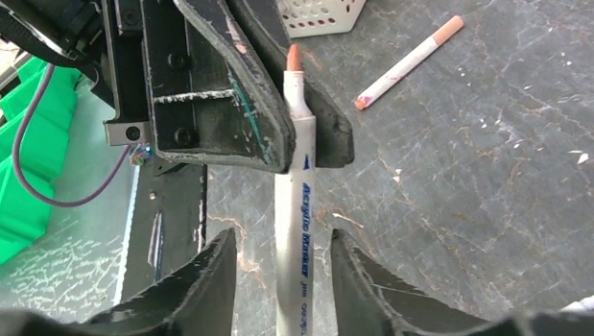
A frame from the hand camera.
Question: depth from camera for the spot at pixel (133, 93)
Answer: It's 0.179 metres away.

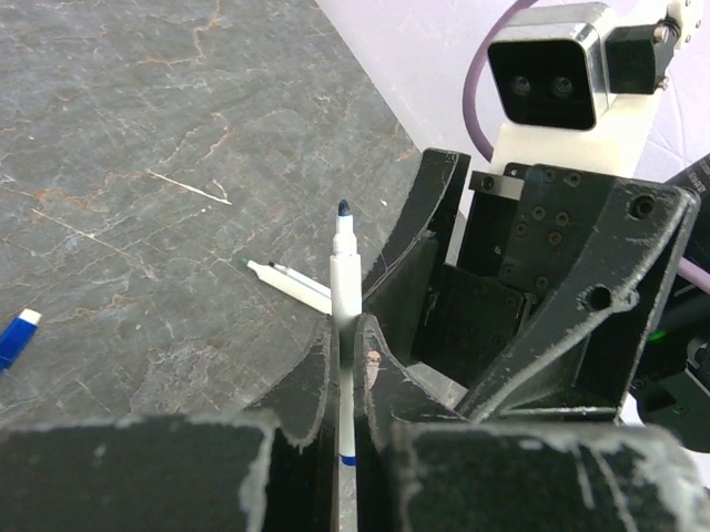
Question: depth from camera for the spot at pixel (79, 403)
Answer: It's 0.262 metres away.

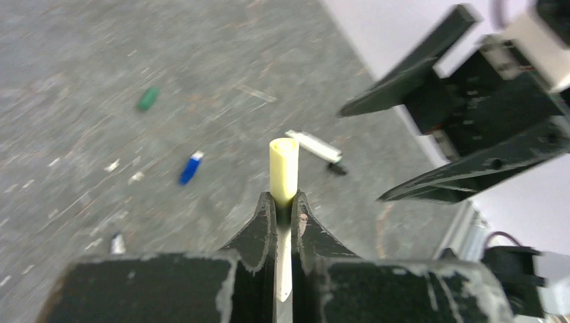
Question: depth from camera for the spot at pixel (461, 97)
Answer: It's 0.243 metres away.

